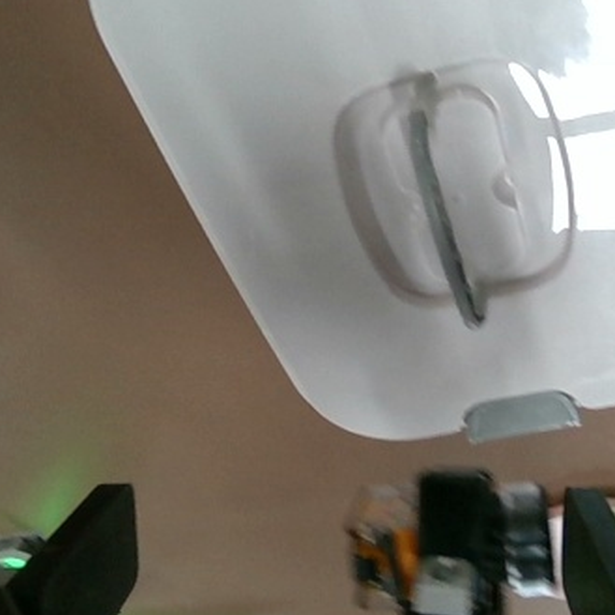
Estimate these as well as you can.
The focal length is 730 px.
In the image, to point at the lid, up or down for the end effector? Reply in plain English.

In the camera picture, the jaws need to travel toward the lid by going up.

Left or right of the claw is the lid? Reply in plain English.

To bring the tool in line with the lid, nudge it right.

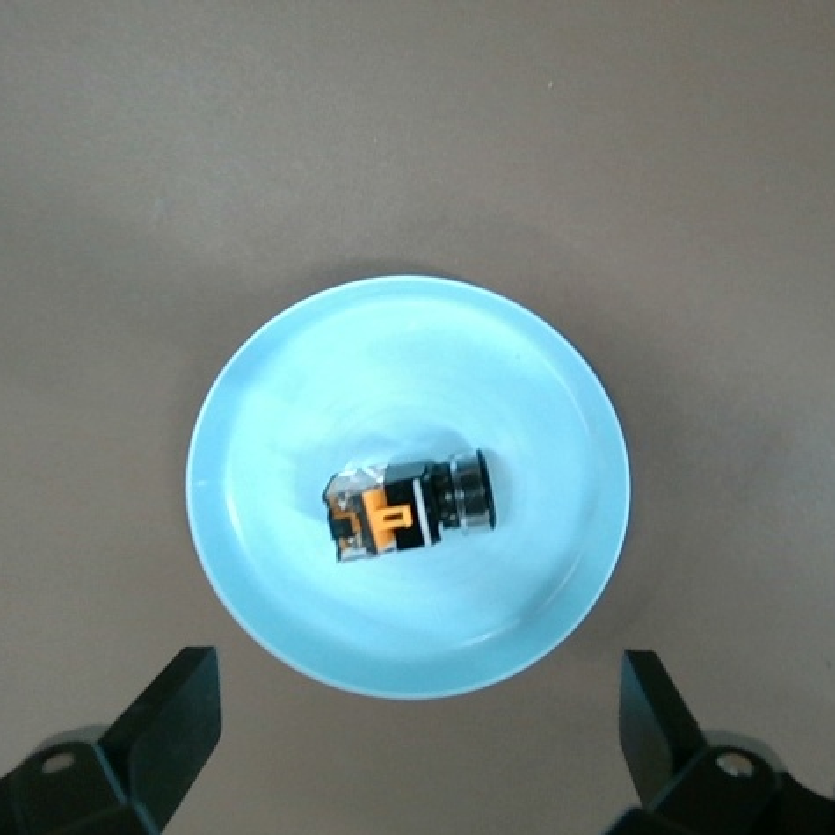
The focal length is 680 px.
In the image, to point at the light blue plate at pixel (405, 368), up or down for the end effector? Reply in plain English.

In the camera picture, the jaws need to travel toward the light blue plate by going up.

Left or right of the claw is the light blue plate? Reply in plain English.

To bring the tool in line with the light blue plate, nudge it left.

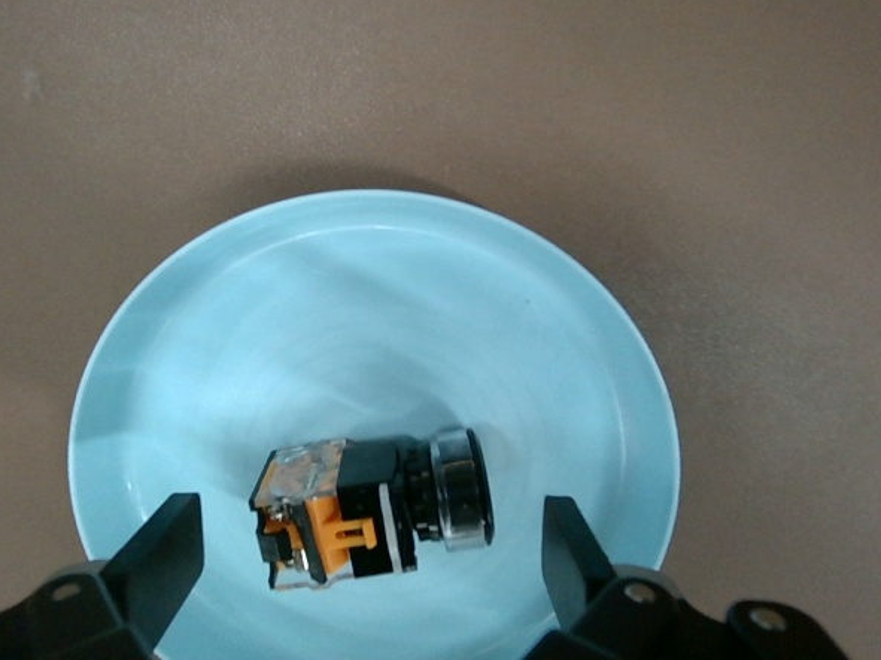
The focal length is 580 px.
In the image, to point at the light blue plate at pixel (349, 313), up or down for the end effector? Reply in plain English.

In the camera picture, the jaws need to travel toward the light blue plate by going up.

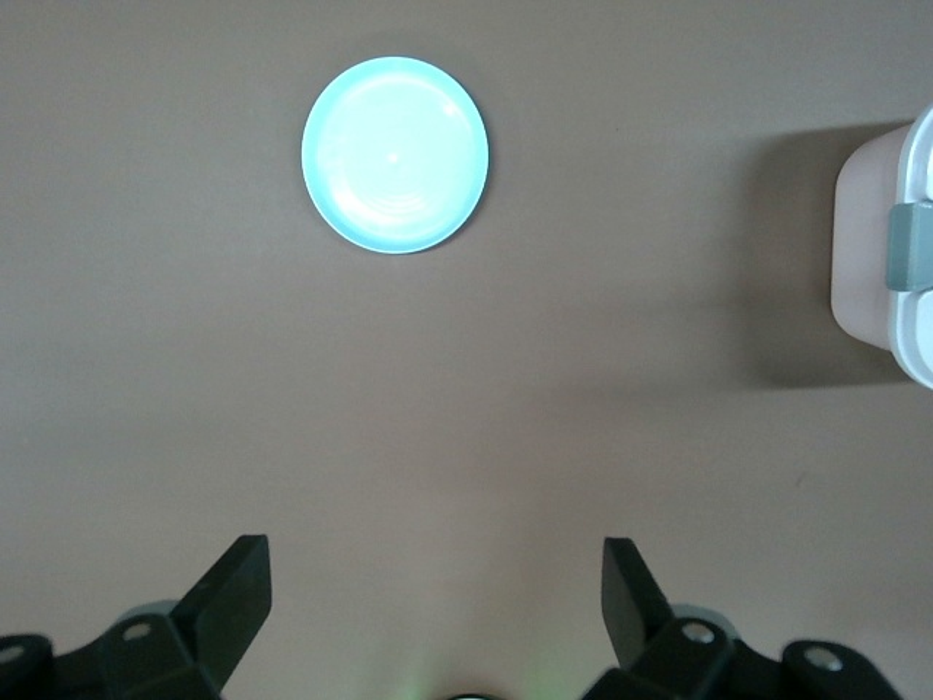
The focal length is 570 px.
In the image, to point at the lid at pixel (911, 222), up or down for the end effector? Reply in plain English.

In the camera picture, the jaws need to travel toward the lid at pixel (911, 222) by going up.

